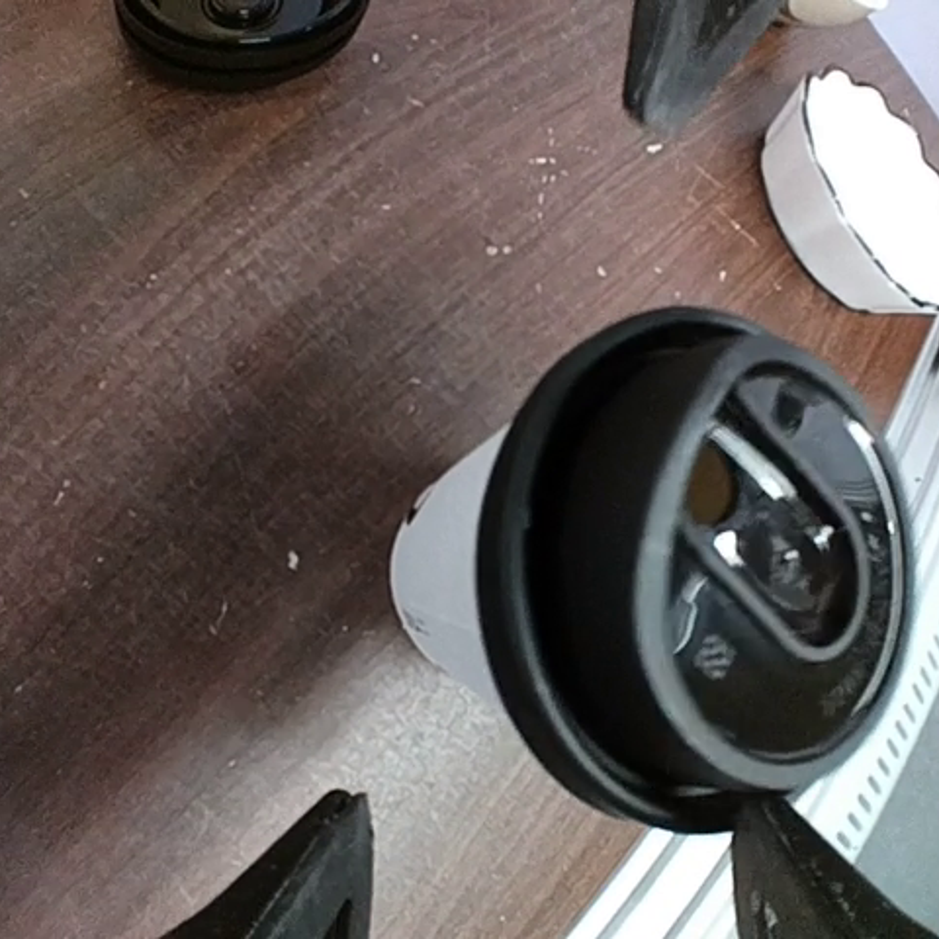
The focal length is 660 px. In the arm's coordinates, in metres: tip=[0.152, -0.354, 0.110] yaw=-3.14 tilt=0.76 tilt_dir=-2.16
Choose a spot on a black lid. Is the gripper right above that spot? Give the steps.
Black lid: pixel (693, 538)
Where the gripper would land: (392, 725)
Error right in the image ≈ 0.010 m
Error up in the image ≈ 0.044 m
Image right, in the arm's axes = (cos(yaw), sin(yaw)) = (cos(-3.14), sin(-3.14)) = (-1.000, -0.002)
Image up, in the arm's axes = (-sin(yaw), cos(yaw)) = (0.002, -1.000)
Move = error right · image right + error up · image up = 0.010 · (-1.000, -0.002) + 0.044 · (0.002, -1.000) = (-0.010, -0.044) m
Goal = tip + move = (0.152, -0.354) + (-0.010, -0.044) = (0.142, -0.398) m
Distance to move = √((-0.010)² + (-0.044)²) = 0.045 m
Lined up (within 0.02 m)? 0.045 ≥ 0.02, so no
